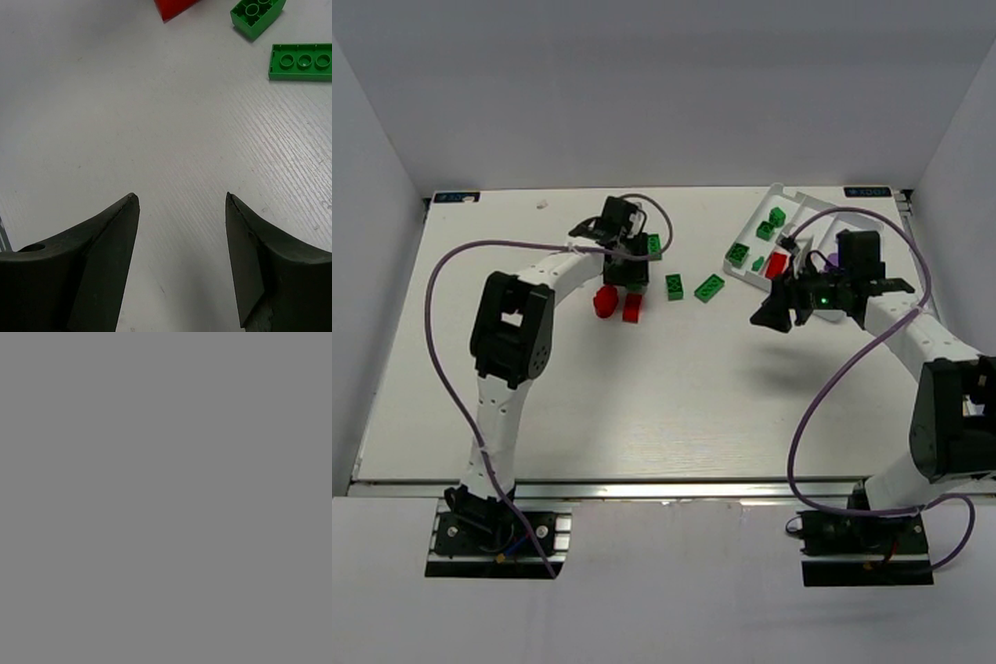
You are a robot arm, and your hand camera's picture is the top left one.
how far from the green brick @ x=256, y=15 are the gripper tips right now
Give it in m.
0.218m in a straight line.
